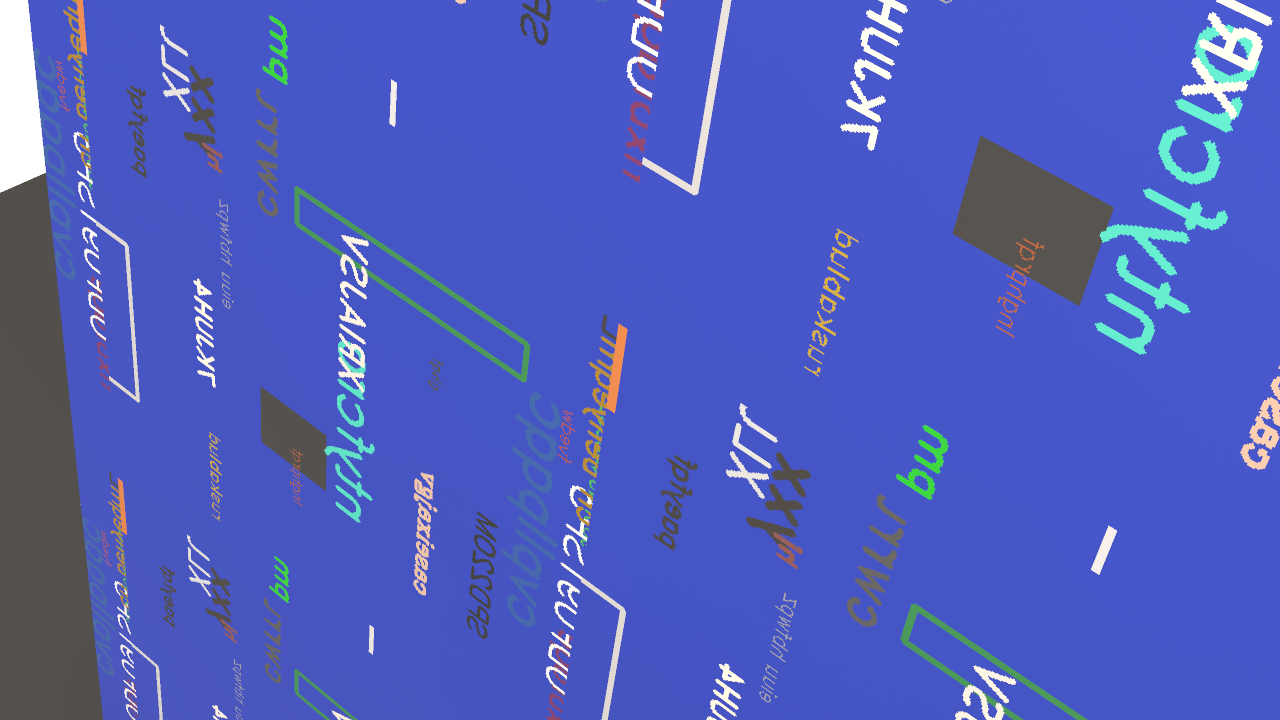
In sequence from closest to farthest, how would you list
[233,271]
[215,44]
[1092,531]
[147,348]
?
1. [1092,531]
2. [215,44]
3. [233,271]
4. [147,348]

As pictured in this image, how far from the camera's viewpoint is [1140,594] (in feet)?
0.575

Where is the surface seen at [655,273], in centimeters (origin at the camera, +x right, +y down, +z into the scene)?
(0.2, -0.9, 19.9)

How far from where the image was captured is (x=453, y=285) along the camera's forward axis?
22.3 cm

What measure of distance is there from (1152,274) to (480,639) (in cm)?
12.4

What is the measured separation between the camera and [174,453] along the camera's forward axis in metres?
0.289

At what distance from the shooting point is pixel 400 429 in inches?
9.63

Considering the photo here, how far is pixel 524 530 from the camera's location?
0.237m

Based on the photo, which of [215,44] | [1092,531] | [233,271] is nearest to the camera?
[1092,531]

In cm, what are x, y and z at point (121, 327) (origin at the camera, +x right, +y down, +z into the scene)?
(-7.5, -0.5, 28.2)

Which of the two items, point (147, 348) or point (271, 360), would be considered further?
point (147, 348)

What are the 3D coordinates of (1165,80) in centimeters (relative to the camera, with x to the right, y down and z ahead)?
(4.0, -2.2, 14.9)

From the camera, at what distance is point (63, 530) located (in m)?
0.413

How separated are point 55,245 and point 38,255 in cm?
20.4

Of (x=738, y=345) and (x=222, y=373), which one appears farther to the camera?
(x=222, y=373)

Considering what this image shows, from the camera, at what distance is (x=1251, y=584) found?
0.546ft

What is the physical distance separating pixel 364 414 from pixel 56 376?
0.222 m

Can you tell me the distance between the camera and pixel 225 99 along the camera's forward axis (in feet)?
0.776

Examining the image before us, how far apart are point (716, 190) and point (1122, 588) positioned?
5.3 centimetres

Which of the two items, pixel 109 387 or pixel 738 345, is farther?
pixel 109 387

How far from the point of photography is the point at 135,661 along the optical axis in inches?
13.20

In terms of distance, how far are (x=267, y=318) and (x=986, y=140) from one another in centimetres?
12.0

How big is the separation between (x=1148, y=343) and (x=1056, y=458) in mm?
17
